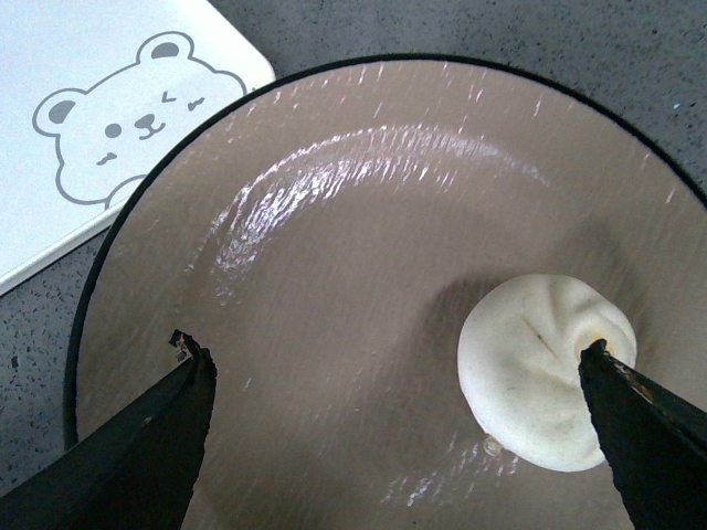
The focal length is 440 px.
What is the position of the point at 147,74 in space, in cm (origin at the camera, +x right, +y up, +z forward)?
(-12.6, 12.0, 26.7)

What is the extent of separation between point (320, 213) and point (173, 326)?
0.073 m

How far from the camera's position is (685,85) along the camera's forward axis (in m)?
0.239

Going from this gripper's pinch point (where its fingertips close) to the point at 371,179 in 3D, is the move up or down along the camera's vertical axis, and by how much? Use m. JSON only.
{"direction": "up", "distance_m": 0.061}

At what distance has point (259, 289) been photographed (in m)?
0.175

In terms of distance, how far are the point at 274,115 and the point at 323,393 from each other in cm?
11.4

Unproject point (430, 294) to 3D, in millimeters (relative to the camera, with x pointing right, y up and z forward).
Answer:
(31, -9, 176)

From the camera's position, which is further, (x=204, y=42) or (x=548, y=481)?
(x=204, y=42)

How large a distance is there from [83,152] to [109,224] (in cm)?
5.8

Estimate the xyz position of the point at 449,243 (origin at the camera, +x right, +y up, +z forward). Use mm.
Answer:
(40, 12, 183)

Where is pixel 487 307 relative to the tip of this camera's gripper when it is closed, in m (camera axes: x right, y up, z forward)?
(0.035, 0.010, 0.043)

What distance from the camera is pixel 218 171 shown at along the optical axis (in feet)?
0.581

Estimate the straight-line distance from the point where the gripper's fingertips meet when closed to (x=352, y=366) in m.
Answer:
0.066

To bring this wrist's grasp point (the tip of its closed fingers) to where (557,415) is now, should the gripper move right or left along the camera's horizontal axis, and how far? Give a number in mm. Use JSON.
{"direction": "right", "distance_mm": 47}

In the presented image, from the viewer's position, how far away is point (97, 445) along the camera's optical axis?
2.69 inches

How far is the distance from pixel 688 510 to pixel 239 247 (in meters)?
0.154

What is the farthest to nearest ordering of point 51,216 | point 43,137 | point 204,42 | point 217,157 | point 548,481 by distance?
point 204,42 > point 43,137 > point 51,216 > point 217,157 > point 548,481

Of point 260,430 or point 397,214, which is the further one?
point 397,214

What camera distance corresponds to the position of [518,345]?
0.131 m

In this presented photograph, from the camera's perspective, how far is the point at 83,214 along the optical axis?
0.226m

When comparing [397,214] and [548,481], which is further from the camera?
[397,214]

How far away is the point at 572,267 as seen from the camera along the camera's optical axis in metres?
0.169

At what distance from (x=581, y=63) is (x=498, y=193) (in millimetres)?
129

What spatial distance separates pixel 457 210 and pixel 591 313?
73mm

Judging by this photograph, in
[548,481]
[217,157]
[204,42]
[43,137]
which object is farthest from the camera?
[204,42]

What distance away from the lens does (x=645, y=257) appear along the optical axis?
6.20 inches

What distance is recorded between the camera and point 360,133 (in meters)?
0.191
